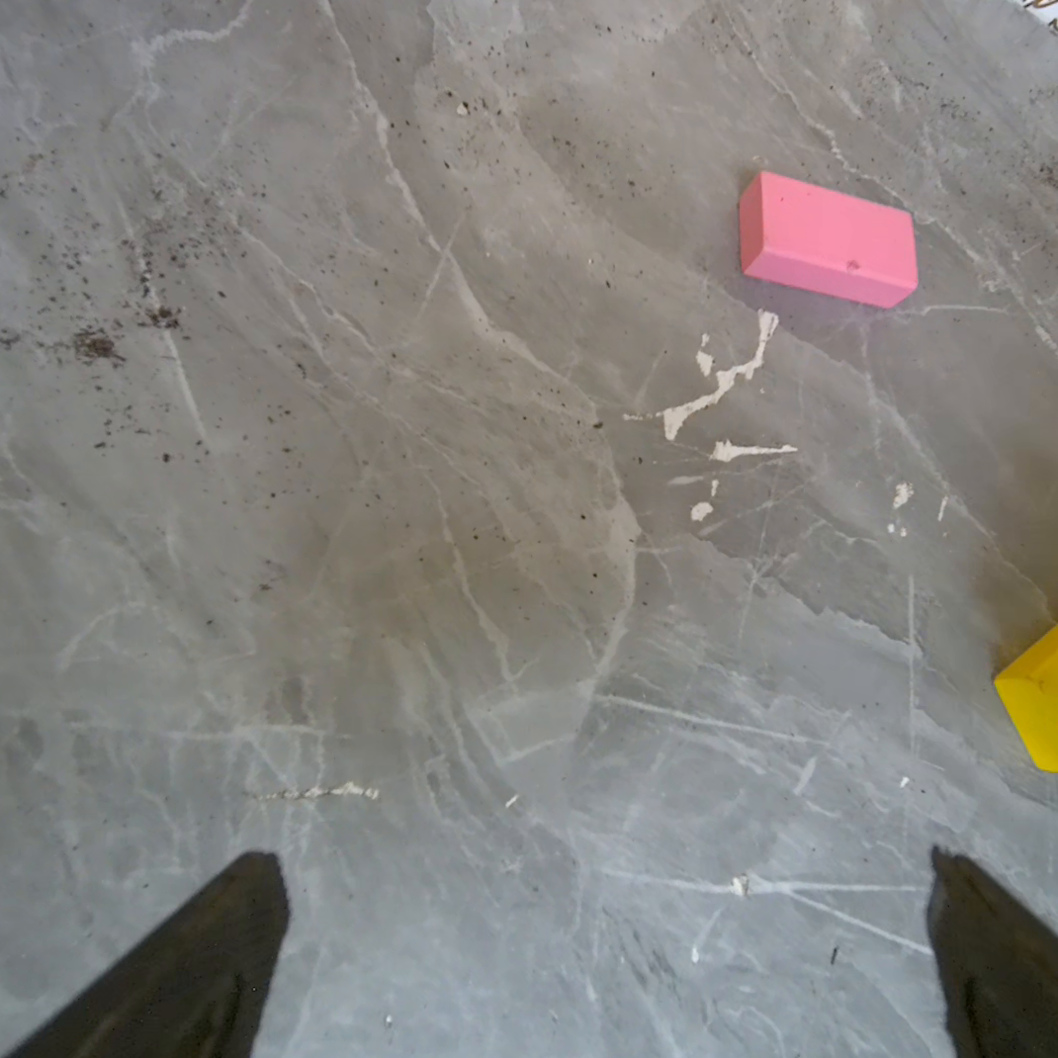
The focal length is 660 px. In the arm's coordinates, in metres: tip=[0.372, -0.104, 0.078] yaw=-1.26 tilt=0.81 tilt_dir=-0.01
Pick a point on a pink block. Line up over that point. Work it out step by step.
Pink block: pixel (821, 241)
Spot straight below the gripper: (501, 826)
Offset right in the picture ~ 0.096 m
Offset up in the picture ~ 0.164 m
Picture right, in the arm's axes = (cos(yaw), sin(yaw)) = (cos(-1.26), sin(-1.26)) = (0.306, -0.952)
Picture up, in the arm's axes = (-sin(yaw), cos(yaw)) = (0.952, 0.306)
Move = offset right * picture right + offset up * picture up = 0.096 * (0.306, -0.952) + 0.164 * (0.952, 0.306) = (0.186, -0.041) m
New position = tip + move = (0.372, -0.104) + (0.186, -0.041) = (0.558, -0.145) m
Distance to move = sqrt(0.186**2 + (-0.041)**2) = 0.190 m
Lined up already (within 0.02 m)? 0.190 >= 0.02, so no
